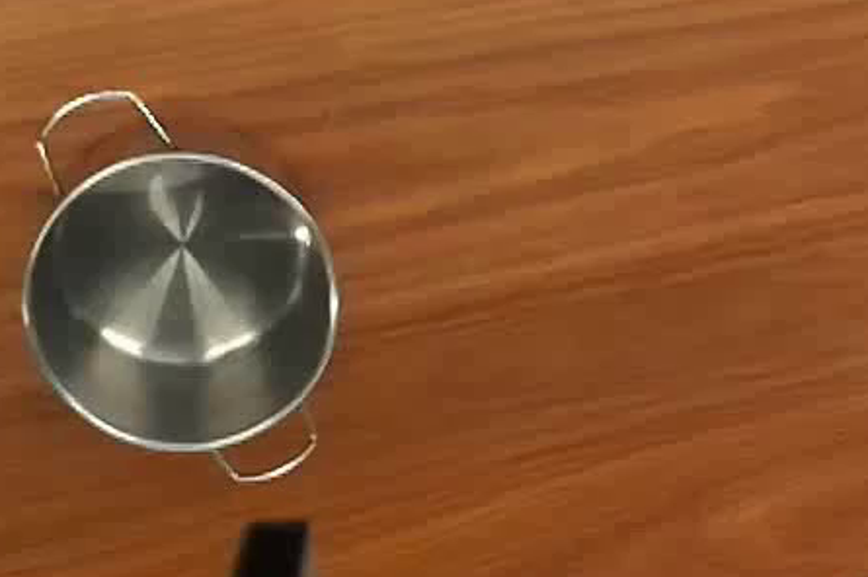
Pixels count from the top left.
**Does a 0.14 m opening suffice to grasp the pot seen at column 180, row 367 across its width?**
Yes.

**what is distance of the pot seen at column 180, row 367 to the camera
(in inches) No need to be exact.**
Close to 19 in.

